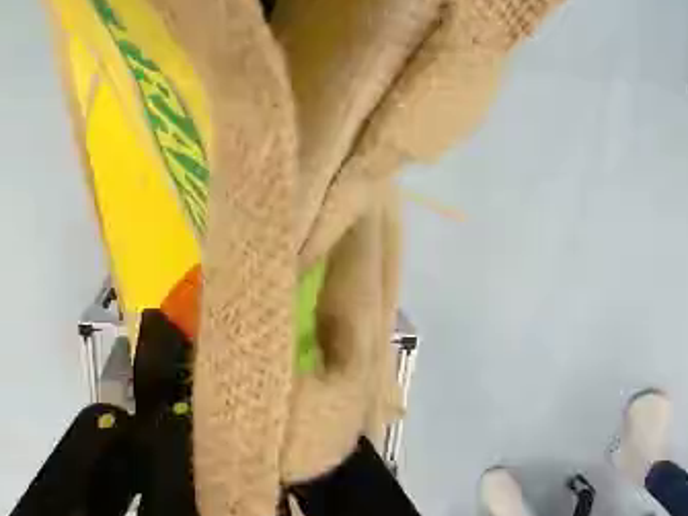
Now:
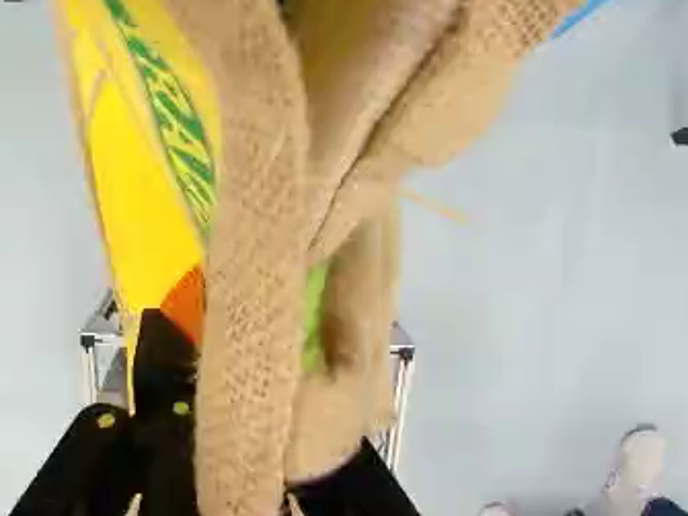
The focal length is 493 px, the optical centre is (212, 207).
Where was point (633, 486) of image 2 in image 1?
[637, 450]
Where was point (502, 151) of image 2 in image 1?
[514, 104]
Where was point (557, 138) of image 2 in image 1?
[572, 92]
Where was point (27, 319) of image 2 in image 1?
[23, 280]
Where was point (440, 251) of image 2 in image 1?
[447, 210]
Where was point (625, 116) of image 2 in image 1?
[643, 68]
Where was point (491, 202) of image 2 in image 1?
[502, 159]
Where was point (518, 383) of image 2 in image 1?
[523, 346]
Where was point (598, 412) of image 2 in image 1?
[604, 376]
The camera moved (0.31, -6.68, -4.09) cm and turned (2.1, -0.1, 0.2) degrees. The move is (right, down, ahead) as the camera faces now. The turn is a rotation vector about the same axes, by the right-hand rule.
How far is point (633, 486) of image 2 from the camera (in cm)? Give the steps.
Match in image 1: (637, 450)
Lens distortion: too large to triangulate
Estimated depth ≈ 144.7 cm
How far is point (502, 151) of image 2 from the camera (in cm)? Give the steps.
Match in image 1: (514, 104)
Lens distortion: small
Corrected for the turn = (514, 104) rotated by (-2.1, 0.1, -0.2) degrees = (513, 122)
Disparity in y = 122 - 151 = -29 px
Pixels from centre = 122 - 207 = -85 px
Depth = (focal length × move down - pixels from centre × move ahead) / disparity = (493 × (-6.68) - (-85) × (-4.09)) / (-29) = (-3293.24 - 347.65) / (-29) = -3640.89 / (-29) = 125.5 cm
